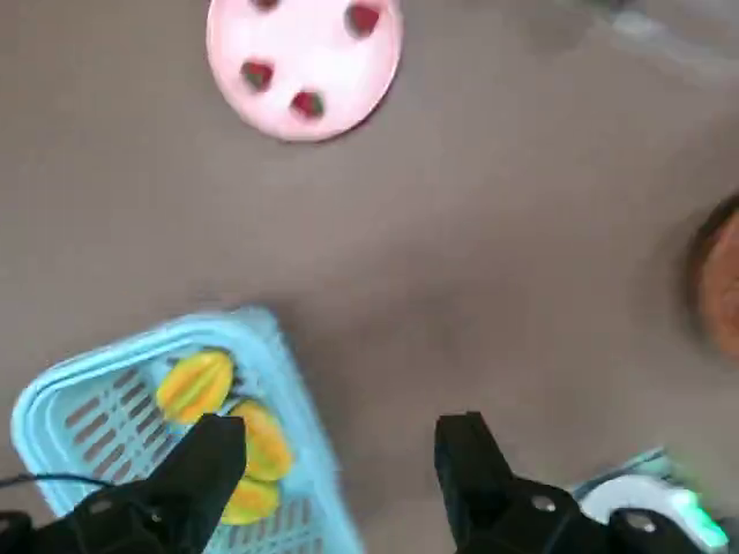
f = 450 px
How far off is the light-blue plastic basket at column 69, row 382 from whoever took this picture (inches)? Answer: 14.4 in
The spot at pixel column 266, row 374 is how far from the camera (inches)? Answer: 14.6 in
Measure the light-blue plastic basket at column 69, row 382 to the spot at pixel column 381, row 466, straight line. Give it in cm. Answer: 38.7 cm
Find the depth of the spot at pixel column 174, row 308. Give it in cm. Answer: 54.0 cm
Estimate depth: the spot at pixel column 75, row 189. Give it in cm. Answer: 50.4 cm
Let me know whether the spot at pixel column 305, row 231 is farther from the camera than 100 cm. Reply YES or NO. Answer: NO
